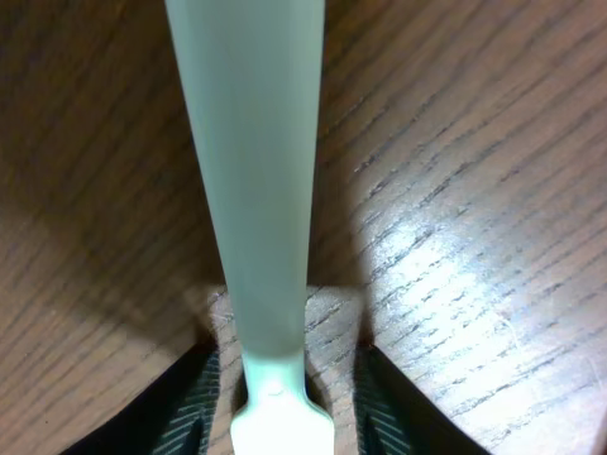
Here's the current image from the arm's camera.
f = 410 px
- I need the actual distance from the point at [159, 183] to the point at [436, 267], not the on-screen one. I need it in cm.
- 5.7cm
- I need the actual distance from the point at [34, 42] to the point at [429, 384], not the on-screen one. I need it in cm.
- 10.8cm
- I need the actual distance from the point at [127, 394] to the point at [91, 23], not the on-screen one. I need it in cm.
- 8.5cm
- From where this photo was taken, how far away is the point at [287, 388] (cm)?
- 9.3cm
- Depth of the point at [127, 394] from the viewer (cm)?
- 10.1cm
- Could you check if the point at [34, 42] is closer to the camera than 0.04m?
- nope
